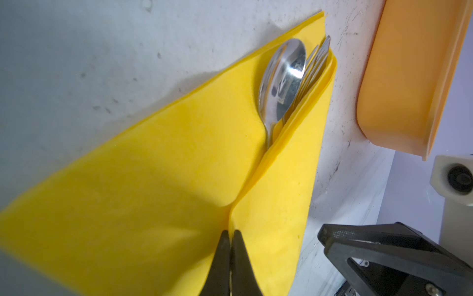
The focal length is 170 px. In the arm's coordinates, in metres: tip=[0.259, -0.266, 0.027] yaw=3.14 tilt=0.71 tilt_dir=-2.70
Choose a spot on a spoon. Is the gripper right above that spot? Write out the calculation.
Spoon: at (281, 80)
Where the gripper would land: (219, 231)
Error right in the image ≈ 0.028 m
Error up in the image ≈ 0.082 m
Image right, in the arm's axes = (cos(yaw), sin(yaw)) = (cos(3.14), sin(3.14)) = (-1.000, 0.002)
Image up, in the arm's axes = (-sin(yaw), cos(yaw)) = (-0.002, -1.000)
Move = error right · image right + error up · image up = 0.028 · (-1.000, 0.002) + 0.082 · (-0.002, -1.000) = (-0.028, -0.082) m
New position = tip + move = (0.259, -0.266) + (-0.028, -0.082) = (0.231, -0.348) m
Distance to move = √((-0.028)² + (-0.082)²) = 0.087 m
Lined up (within 0.02 m)? 0.087 ≥ 0.02, so no
